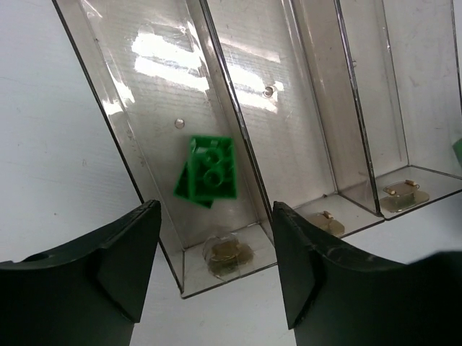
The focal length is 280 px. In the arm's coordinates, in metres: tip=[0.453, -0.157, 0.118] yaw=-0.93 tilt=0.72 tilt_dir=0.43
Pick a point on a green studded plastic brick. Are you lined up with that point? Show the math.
Green studded plastic brick: at (212, 161)
Where the gripper would land if lowered straight down: (204, 184)
Error right in the image ≈ 0.007 m
Error up in the image ≈ 0.016 m
Image right, in the arm's axes = (cos(yaw), sin(yaw)) = (cos(-0.93), sin(-0.93)) = (0.598, -0.802)
Image up, in the arm's axes = (-sin(yaw), cos(yaw)) = (0.802, 0.598)
Move = error right * image right + error up * image up = 0.007 * (0.598, -0.802) + 0.016 * (0.802, 0.598) = (0.017, 0.004) m
Goal = tip + move = (0.453, -0.157) + (0.017, 0.004) = (0.470, -0.153) m
Distance to move = sqrt(0.017^2 + 0.004^2) = 0.017 m
Lined up (within 0.02 m)? 0.017 < 0.02, so yes
